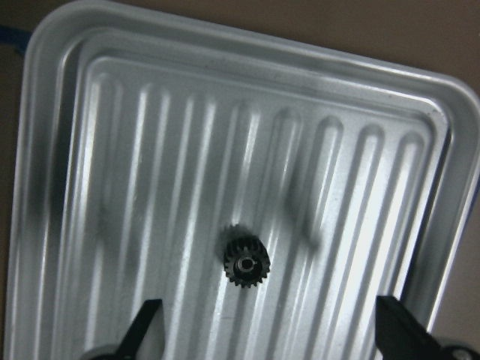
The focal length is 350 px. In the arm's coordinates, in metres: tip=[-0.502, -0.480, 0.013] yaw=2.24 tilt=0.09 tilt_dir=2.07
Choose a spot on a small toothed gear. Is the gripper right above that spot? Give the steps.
Small toothed gear: pixel (245, 256)
Going straight down, the gripper lands at: (262, 290)
Offset right in the picture: about -0.009 m
Offset up in the picture: about 0.022 m
Picture right, in the arm's axes = (cos(yaw), sin(yaw)) = (cos(2.24), sin(2.24)) = (-0.620, 0.784)
Picture up, in the arm's axes = (-sin(yaw), cos(yaw)) = (-0.784, -0.620)
Move = offset right * picture right + offset up * picture up = -0.009 * (-0.620, 0.784) + 0.022 * (-0.784, -0.620) = (-0.012, -0.021) m
Goal = tip + move = (-0.502, -0.480) + (-0.012, -0.021) = (-0.514, -0.501) m
Distance to move = sqrt((-0.012)^2 + (-0.021)^2) = 0.024 m
Lined up (within 0.02 m)? 0.024 >= 0.02, so no
